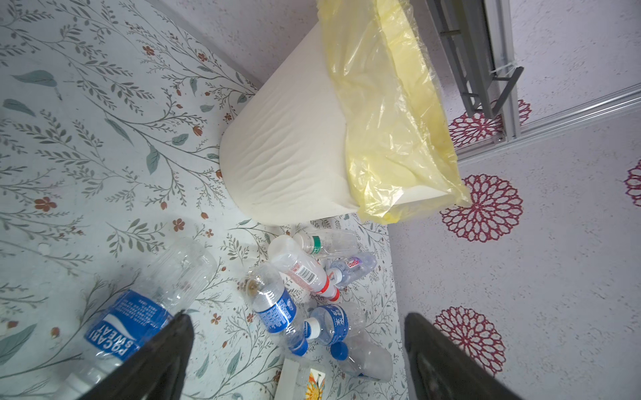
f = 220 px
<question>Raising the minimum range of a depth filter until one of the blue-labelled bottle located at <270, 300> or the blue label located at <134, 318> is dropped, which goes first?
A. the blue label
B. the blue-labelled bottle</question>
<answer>A</answer>
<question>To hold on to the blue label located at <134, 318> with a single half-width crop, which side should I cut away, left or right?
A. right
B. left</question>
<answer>A</answer>
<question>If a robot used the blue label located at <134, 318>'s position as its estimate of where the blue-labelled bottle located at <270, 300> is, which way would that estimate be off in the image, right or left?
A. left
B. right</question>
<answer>A</answer>
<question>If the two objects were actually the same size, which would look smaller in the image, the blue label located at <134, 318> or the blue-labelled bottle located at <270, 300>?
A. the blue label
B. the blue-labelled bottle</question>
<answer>B</answer>
